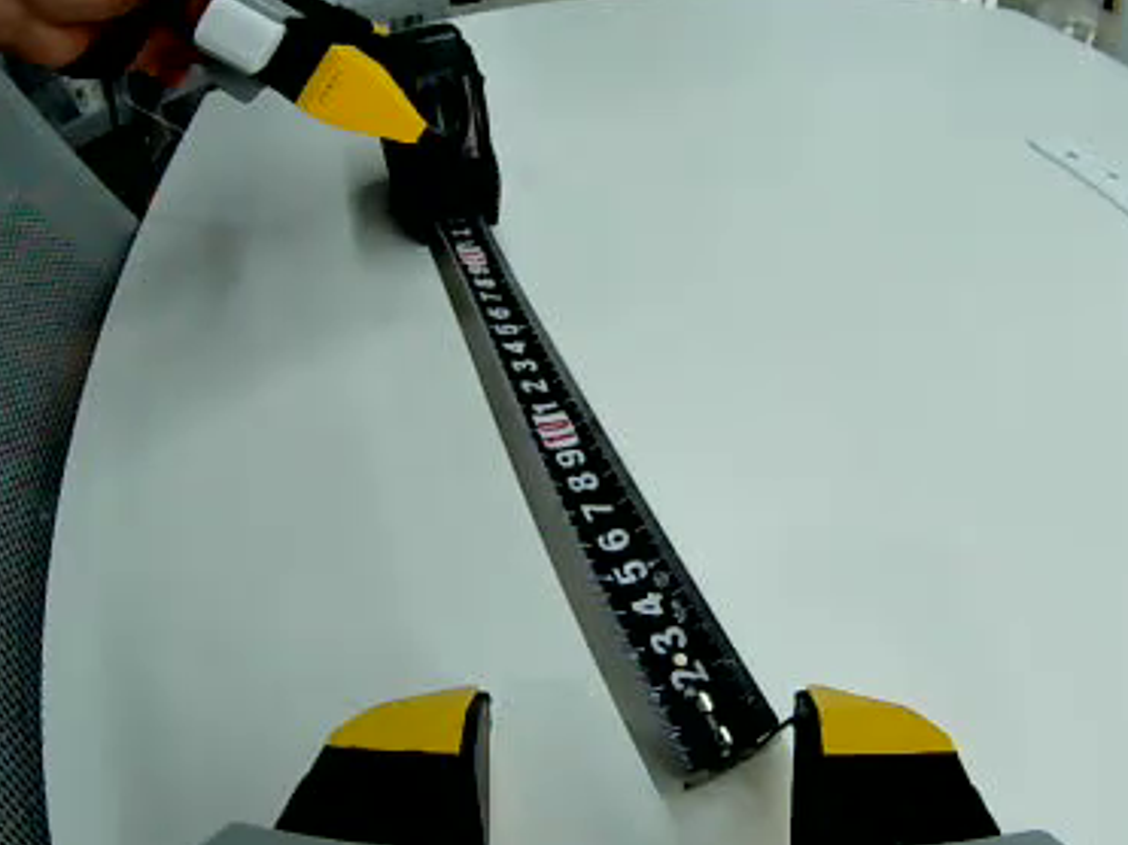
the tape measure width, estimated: 2.7 centimetres
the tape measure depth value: 12.4 centimetres
